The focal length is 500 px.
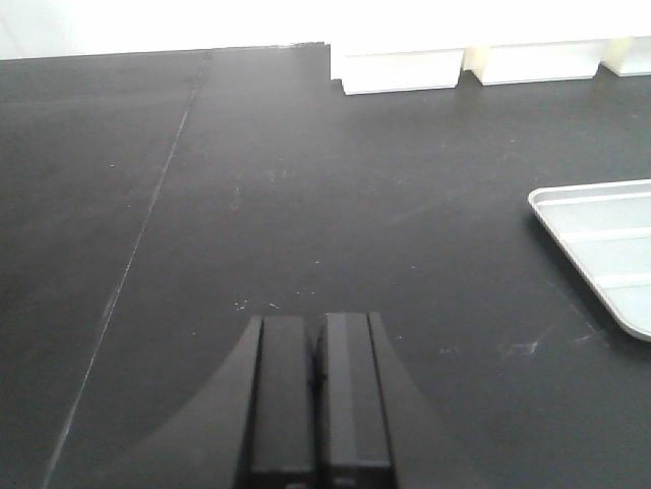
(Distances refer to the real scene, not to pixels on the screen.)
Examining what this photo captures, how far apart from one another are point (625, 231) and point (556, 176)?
8.2cm

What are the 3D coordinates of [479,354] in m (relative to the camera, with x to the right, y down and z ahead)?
(0.089, 0.071, 0.272)

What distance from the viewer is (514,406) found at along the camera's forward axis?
0.808ft

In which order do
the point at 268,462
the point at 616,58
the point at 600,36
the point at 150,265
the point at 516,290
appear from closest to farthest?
1. the point at 268,462
2. the point at 516,290
3. the point at 150,265
4. the point at 600,36
5. the point at 616,58

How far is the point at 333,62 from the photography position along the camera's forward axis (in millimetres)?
582

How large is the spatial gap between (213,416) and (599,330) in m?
0.269

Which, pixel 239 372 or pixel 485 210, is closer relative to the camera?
pixel 239 372

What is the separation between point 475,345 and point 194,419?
9.04 inches

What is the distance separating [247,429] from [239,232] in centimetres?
30.1

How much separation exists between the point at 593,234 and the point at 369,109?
0.873ft

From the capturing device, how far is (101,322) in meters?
0.306

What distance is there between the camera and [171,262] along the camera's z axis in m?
0.349

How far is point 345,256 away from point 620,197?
0.211m

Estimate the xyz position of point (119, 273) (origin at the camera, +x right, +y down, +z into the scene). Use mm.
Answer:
(-132, 34, 342)

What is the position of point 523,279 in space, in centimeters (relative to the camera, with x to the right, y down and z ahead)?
(13.0, 3.5, 31.7)

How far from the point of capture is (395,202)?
0.394 metres

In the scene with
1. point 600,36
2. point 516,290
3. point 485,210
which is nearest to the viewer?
point 516,290

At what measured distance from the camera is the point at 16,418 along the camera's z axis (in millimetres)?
255

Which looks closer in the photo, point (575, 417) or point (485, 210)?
point (575, 417)

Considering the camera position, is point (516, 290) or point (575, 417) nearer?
point (575, 417)

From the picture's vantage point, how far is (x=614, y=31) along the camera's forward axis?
0.523 m

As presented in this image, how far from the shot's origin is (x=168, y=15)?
713mm

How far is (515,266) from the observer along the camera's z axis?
12.87 inches
